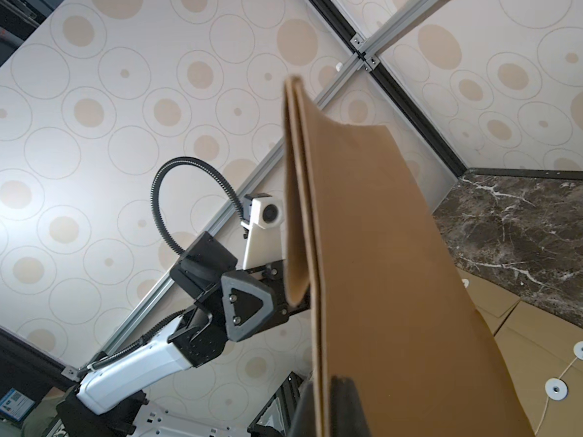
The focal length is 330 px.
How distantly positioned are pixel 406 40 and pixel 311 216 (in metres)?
0.748

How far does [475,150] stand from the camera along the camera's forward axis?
817mm

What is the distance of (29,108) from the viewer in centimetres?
76.0

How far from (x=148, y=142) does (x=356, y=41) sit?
0.555m

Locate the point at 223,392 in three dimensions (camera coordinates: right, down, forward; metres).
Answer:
(-0.174, 0.436, 0.929)

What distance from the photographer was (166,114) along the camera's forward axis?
2.640ft

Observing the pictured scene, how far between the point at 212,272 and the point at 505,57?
23.30 inches

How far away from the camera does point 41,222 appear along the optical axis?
31.42 inches

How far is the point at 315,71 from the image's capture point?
0.844m

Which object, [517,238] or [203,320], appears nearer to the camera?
[203,320]

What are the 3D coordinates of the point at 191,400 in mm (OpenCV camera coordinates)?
(-254, 444, 917)

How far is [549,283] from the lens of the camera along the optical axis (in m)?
0.486

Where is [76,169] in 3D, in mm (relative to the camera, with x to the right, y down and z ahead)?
(-471, -104, 793)

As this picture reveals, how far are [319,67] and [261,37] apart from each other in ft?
0.515

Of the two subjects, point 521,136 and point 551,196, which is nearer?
point 551,196

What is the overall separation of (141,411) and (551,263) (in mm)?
711

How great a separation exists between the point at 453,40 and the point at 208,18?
54.9 cm

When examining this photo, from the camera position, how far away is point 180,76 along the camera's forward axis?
0.797 metres

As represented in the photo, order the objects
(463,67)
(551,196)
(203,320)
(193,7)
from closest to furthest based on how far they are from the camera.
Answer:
(203,320) → (551,196) → (463,67) → (193,7)

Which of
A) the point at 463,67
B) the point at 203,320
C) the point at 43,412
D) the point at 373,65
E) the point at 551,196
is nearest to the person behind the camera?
the point at 203,320

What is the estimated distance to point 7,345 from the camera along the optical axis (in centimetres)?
81.0

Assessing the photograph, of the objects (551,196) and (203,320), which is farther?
(551,196)

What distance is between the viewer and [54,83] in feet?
2.492
